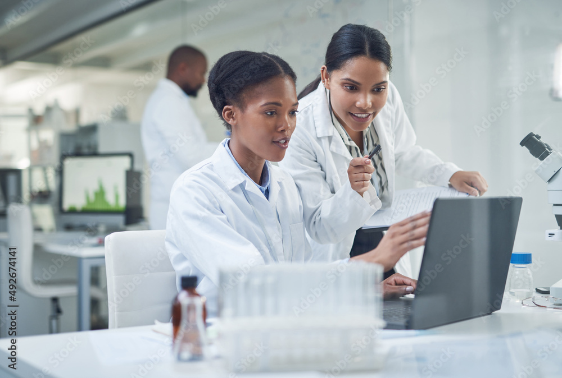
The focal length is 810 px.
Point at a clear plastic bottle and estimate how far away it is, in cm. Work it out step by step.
Position in the image: (521, 277)
Opposite edges: (520, 300), (521, 253)
Apparent size = sqrt((521 - 520)**2 + (300 - 253)**2) = 47 px
Actual size ~ 12.8 cm
Depth = focal length * actual size / apparent size = 810 * 12.8 / 47 = 220.6 cm
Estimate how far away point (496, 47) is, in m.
2.868
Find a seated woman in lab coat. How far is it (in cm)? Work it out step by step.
Position in the image: (253, 185)
Opposite edges: (217, 62), (278, 262)
Apparent size = sqrt((278 - 217)**2 + (262 - 62)**2) = 209 px
Actual size ~ 50.1 cm
Depth = focal length * actual size / apparent size = 810 * 50.1 / 209 = 194.2 cm
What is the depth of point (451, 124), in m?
3.116
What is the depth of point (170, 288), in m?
2.001
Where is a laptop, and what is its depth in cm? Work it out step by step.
Position in the image: (460, 263)
Opposite edges: (415, 328), (506, 197)
Apparent size = sqrt((506 - 415)**2 + (328 - 197)**2) = 160 px
Actual size ~ 34.0 cm
Depth = focal length * actual size / apparent size = 810 * 34.0 / 160 = 172.1 cm
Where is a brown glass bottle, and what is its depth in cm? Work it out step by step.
Position in the image: (177, 306)
Opposite edges: (172, 341), (193, 275)
Apparent size = sqrt((193 - 172)**2 + (341 - 275)**2) = 69 px
Actual size ~ 12.7 cm
Depth = focal length * actual size / apparent size = 810 * 12.7 / 69 = 149.1 cm
